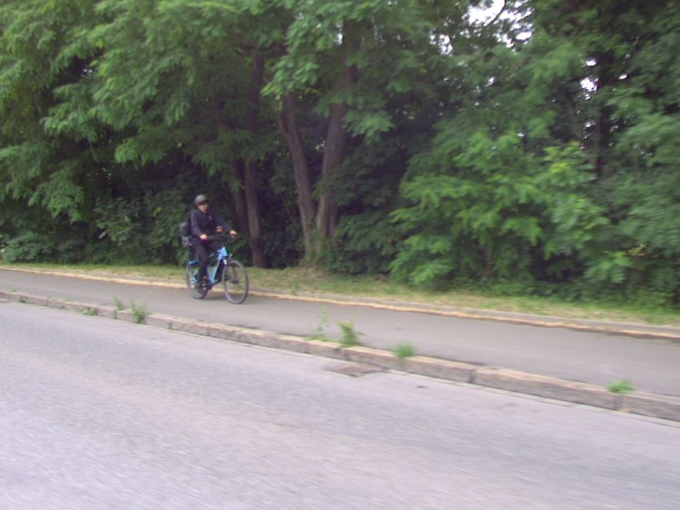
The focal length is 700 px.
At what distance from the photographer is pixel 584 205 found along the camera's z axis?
29.8 ft

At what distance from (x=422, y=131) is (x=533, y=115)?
398cm

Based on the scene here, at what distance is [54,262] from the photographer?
24.4 meters

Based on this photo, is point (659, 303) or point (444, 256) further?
point (444, 256)

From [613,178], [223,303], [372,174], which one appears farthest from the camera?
[372,174]

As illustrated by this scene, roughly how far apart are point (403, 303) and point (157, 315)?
408 cm

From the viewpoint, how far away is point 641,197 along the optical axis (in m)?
9.37

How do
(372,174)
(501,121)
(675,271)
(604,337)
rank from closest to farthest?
(604,337) < (675,271) < (501,121) < (372,174)

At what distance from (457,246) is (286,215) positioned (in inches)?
346

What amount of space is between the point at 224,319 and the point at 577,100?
7112mm

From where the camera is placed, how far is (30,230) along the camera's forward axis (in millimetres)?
24377

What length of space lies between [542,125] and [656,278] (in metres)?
2.78

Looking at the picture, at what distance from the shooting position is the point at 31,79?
58.1 feet

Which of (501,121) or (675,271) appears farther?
(501,121)

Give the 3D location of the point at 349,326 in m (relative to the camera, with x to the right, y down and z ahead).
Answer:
(0.14, 0.93, 9.45)

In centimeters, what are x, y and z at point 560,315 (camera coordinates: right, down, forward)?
(284, 74, 886)

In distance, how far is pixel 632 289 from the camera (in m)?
10.2

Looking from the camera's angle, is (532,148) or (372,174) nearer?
(532,148)

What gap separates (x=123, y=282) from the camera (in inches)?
655

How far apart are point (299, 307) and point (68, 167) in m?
12.8

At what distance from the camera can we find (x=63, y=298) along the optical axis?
1475 cm

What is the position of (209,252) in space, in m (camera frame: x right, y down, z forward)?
(-2.23, -0.05, 12.13)

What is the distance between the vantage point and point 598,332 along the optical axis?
801 centimetres
